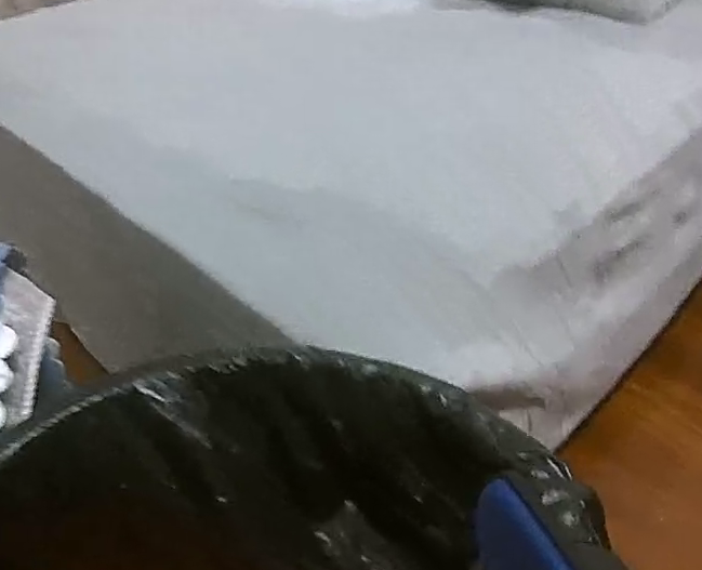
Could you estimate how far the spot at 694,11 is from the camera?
1.312 metres
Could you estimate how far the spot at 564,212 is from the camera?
0.643 metres
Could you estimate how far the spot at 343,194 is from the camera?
0.649 metres
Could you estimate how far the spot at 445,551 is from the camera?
0.356 metres
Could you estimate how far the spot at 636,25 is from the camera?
1.199 metres
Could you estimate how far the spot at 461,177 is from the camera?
0.672 metres
